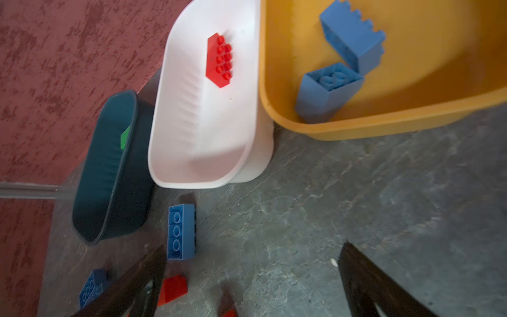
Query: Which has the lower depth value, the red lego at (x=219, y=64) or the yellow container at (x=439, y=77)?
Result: Of the red lego at (x=219, y=64) and the yellow container at (x=439, y=77), the one in front from the camera's view is the yellow container.
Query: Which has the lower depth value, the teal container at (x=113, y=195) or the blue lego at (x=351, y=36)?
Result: Of the teal container at (x=113, y=195) and the blue lego at (x=351, y=36), the one in front from the camera's view is the blue lego.
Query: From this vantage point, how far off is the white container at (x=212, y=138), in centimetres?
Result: The white container at (x=212, y=138) is at a depth of 26.6 cm.
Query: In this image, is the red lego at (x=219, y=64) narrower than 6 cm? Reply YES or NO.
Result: YES
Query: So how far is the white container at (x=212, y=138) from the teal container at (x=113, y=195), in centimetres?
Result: The straight-line distance between the white container at (x=212, y=138) and the teal container at (x=113, y=195) is 16.3 cm.
